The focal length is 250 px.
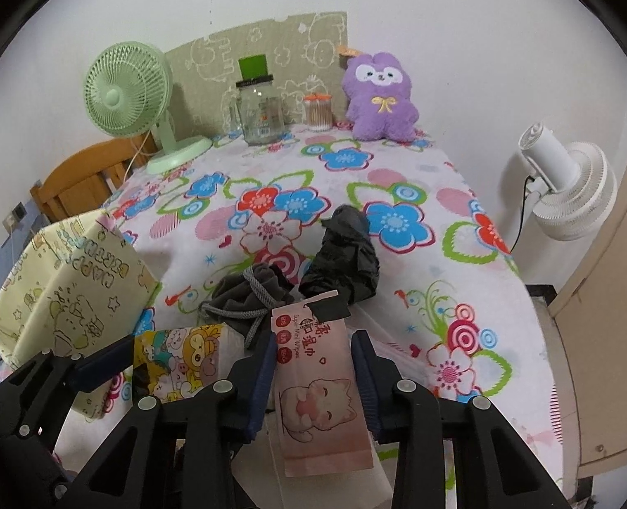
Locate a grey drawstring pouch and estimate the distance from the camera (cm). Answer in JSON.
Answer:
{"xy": [250, 297], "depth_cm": 16.6}

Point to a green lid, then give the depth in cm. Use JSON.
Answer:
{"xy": [253, 67], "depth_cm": 36.6}

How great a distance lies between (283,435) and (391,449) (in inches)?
2.77

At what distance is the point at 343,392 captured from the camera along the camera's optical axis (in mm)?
97

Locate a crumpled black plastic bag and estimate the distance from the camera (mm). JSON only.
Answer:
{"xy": [345, 259], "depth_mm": 180}

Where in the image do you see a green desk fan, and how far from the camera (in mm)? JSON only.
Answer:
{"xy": [130, 98], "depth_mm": 310}

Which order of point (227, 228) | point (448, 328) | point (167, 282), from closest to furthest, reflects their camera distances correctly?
point (448, 328)
point (167, 282)
point (227, 228)

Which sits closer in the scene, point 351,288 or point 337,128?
point 351,288

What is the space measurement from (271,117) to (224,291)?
388 mm

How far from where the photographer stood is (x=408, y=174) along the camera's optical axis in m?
0.330

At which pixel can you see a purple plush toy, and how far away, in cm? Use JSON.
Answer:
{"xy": [380, 98], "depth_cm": 39.0}

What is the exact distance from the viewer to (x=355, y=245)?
185 mm

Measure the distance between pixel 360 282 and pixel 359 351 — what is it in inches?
2.98

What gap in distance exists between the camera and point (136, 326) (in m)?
0.191

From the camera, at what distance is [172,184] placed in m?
0.405

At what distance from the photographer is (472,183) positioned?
0.604 meters

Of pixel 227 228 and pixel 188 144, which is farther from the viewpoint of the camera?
pixel 188 144

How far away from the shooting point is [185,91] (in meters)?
0.500

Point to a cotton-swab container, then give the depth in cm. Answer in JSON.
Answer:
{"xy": [318, 113], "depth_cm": 47.0}

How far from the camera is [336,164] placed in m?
0.365

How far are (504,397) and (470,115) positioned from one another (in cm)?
62.8

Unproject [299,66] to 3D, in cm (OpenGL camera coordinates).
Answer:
(-3.1, 42.9, -46.3)

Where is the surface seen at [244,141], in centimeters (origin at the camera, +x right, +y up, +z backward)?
(-15.1, 25.1, -50.9)
